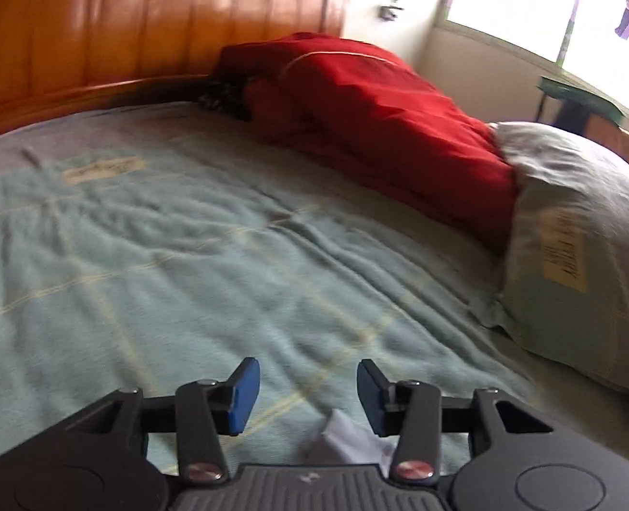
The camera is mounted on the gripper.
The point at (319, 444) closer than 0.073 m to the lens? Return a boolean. False
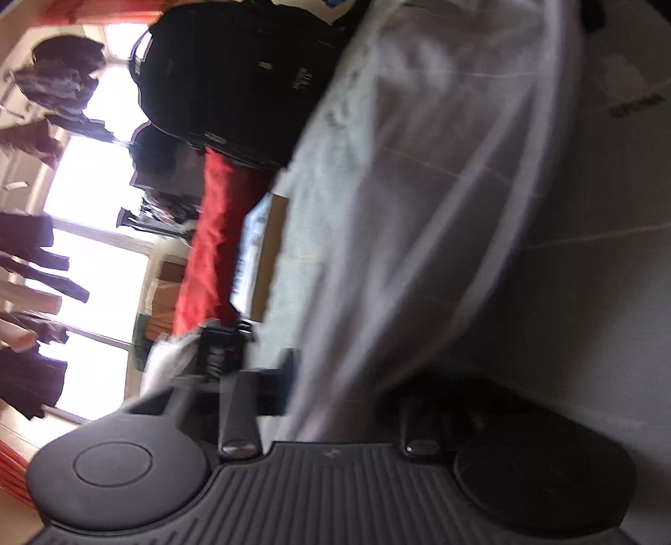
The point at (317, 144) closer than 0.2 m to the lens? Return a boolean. False
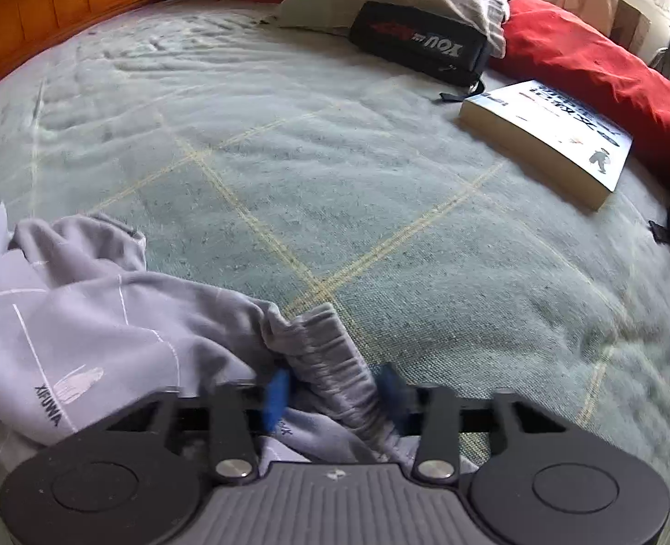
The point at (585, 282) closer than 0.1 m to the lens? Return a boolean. False
